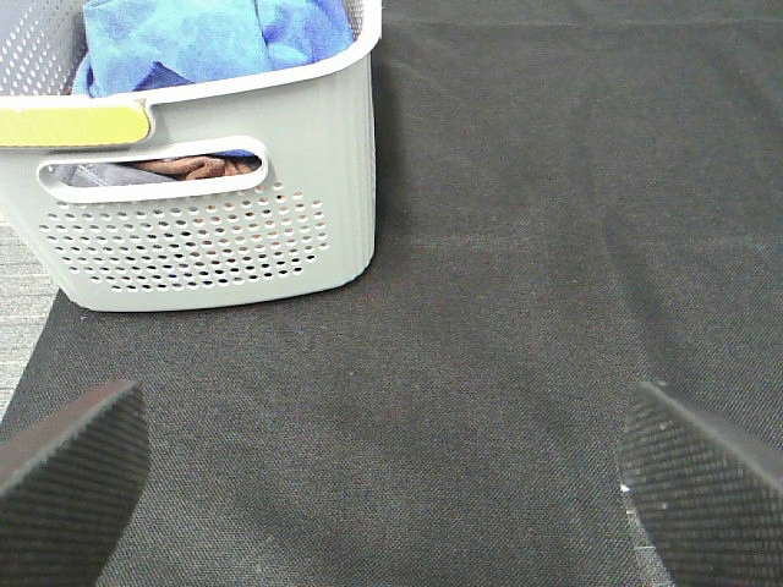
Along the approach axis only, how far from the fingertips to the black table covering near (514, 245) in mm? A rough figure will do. 348 mm
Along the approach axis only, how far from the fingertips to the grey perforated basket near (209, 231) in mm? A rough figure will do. 259 mm
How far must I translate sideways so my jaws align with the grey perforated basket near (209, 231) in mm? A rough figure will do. left 107 mm
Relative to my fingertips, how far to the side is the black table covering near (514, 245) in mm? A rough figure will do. right 104 mm
